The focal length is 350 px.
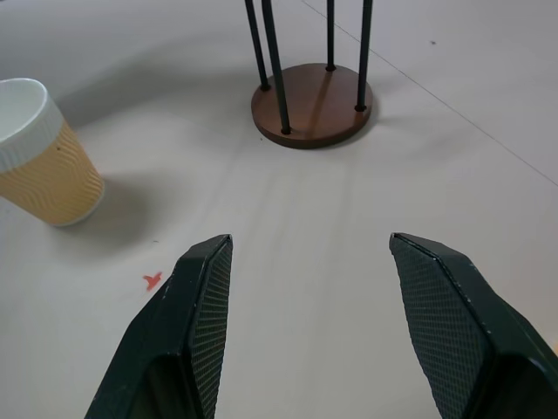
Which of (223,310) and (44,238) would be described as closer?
(223,310)

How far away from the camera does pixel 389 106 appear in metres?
0.296

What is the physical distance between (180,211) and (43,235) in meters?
0.106

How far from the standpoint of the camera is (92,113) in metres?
0.329

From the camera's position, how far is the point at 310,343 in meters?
0.182

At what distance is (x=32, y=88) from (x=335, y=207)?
0.217 metres

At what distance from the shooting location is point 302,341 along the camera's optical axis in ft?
0.603

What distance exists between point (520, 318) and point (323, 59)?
0.328m

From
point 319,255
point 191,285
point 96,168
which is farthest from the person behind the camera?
point 96,168

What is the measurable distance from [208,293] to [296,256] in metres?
0.154

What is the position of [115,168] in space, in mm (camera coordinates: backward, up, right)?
(-287, 35, -134)

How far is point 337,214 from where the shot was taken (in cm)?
23.8

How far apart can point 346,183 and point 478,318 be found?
196 mm

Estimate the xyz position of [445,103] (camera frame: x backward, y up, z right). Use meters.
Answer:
(-0.291, 0.091, 0.145)

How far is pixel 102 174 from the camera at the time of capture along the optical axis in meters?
0.284

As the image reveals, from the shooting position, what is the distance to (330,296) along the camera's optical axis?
0.202 m

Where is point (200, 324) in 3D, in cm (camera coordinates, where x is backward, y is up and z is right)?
(-6.6, -2.2, -1.4)

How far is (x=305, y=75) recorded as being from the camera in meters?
0.319

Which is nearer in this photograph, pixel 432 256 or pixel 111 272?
pixel 432 256

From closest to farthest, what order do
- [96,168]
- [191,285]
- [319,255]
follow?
[191,285], [319,255], [96,168]

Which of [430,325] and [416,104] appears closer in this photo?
[430,325]

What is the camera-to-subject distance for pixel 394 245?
102 millimetres

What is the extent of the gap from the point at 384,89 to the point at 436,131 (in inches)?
2.57
